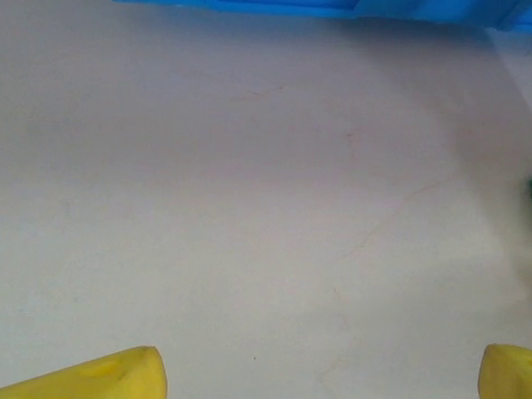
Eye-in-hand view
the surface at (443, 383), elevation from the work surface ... 0.000 m
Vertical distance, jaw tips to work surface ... 0.106 m
